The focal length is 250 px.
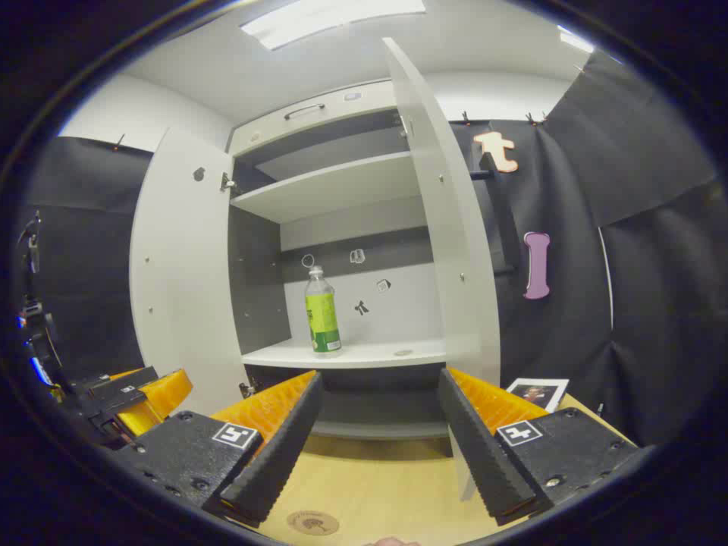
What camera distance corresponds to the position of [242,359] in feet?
1.665

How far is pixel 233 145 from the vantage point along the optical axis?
54.6 cm

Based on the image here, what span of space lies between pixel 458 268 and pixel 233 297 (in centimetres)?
53.1

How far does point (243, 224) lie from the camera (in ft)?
1.962

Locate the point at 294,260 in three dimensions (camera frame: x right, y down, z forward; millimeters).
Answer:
(-224, -46, 763)

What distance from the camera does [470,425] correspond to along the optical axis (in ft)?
0.255

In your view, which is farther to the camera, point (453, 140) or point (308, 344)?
point (308, 344)

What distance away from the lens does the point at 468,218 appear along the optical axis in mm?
145

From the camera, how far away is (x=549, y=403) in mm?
399

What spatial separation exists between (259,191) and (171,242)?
0.862 feet

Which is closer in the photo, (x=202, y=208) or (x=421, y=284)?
(x=202, y=208)

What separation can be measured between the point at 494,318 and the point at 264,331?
63.2 centimetres

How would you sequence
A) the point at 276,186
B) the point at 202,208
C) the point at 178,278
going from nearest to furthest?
the point at 178,278, the point at 202,208, the point at 276,186

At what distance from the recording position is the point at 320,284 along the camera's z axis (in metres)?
0.497

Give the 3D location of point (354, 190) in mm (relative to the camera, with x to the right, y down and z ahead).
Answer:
(-26, -240, 593)

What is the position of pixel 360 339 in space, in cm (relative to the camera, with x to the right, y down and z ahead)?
(-1.1, 21.8, 68.0)

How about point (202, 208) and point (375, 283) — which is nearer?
point (202, 208)

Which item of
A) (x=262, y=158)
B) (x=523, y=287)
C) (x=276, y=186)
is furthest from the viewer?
(x=523, y=287)

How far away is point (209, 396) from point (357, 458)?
39.4cm

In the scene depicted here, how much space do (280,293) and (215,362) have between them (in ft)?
1.156

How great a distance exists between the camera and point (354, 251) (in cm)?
70.0

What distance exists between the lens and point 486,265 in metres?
0.140

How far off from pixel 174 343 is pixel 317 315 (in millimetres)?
305
